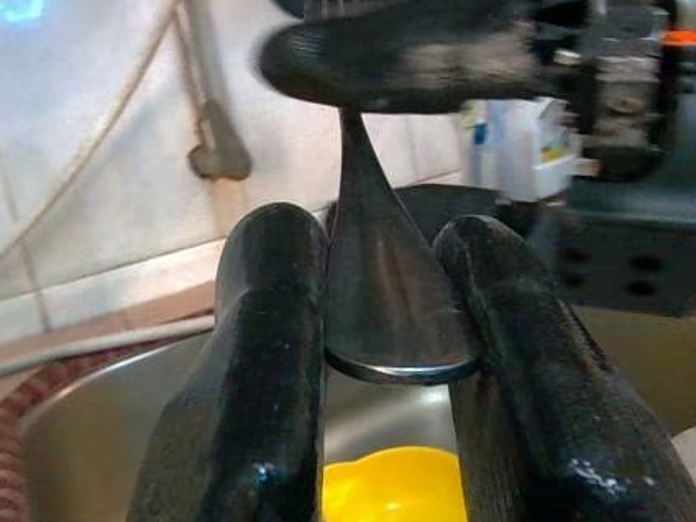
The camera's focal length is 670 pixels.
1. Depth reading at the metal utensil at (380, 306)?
0.087 m
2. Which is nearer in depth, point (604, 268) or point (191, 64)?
point (604, 268)
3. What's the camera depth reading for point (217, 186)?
0.593 m
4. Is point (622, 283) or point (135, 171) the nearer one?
point (622, 283)
